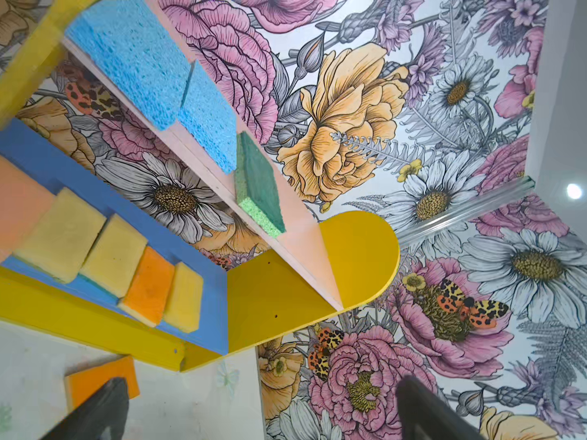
[request] If the camera were level and pointing due south, would the blue sponge at (119, 33) be toward the west or east?
[reply] east
[request] Seen from the camera, to align the gripper with the blue sponge at (119, 33), should I move the blue sponge at (119, 33) right or left?
[reply] right
[request] If you moved straight from the lens to each object at the same pace, which trip, to the yellow sponge at (182, 309) or the blue sponge at (119, 33), would be quicker?
[reply] the blue sponge
[request] If the blue sponge at (119, 33) were picked up and set down right beside the yellow sponge at (182, 309), would it have moved mostly toward the camera or away from the camera?
[reply] away from the camera
